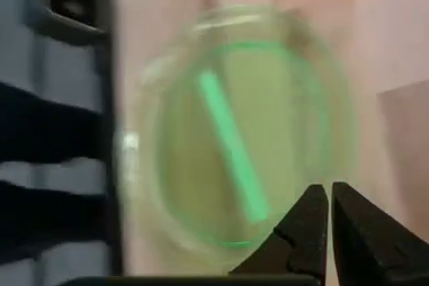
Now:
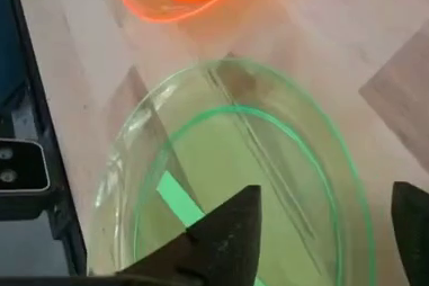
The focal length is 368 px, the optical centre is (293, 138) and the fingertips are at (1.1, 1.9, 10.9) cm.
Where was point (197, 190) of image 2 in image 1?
[233, 98]
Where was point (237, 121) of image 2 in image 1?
[282, 63]
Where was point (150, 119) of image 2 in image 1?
[216, 28]
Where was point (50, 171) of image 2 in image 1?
[101, 14]
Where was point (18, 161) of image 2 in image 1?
out of view
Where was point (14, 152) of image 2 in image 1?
out of view
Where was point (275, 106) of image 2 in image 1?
[316, 68]
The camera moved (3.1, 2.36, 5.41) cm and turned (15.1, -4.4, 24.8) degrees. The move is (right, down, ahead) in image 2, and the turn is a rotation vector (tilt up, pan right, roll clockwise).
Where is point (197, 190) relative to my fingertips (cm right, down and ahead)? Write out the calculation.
In image 1: (233, 98)
Lens distortion: small
Corrected for the turn = (233, 98) rotated by (-15.1, 4.4, -24.8) degrees = (270, 216)
Disparity in x = 270 - 197 = 73 px
Pixels from centre = 270 - 293 = -23 px
Depth = (focal length × move right - pixels from centre × move ahead) / disparity = (368 × 3.1 - (-23) × 5.41) / 73 = (1140.8 - (-124.43)) / 73 = 1265.23 / 73 = 17.3 cm
Right of the camera = (x - centre x) × depth / focal length = (197 - 293) × 17.3 / 368 = -4.5 cm
Down from the camera = (y - centre y) × depth / focal length = (190 - 138) × 17.3 / 368 = 2.4 cm
From the fingertips = (right, down, depth) - fingertips = (-4.5, 2.4, 17.3) - (1.1, 1.9, 10.9) = (-5.6, 0.5, 6.4) cm
Between the fingers? no
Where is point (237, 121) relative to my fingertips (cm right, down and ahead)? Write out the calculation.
In image 1: (282, 63)
Lens distortion: small
Corrected for the turn = (282, 63) rotated by (-15.1, 4.4, -24.8) degrees = (300, 163)
Disparity in x = 300 - 237 = 63 px
Pixels from centre = 300 - 293 = 7 px
Depth = (focal length × move right - pixels from centre × move ahead) / disparity = (368 × 3.1 - 7 × 5.41) / 63 = (1140.8 - 37.87) / 63 = 1102.93 / 63 = 17.5 cm
Right of the camera = (x - centre x) × depth / focal length = (237 - 293) × 17.5 / 368 = -2.7 cm
Down from the camera = (y - centre y) × depth / focal length = (121 - 138) × 17.5 / 368 = -0.8 cm
From the fingertips = (right, down, depth) - fingertips = (-2.7, -0.8, 17.5) - (1.1, 1.9, 10.9) = (-3.8, -2.7, 6.6) cm
Between the fingers? no
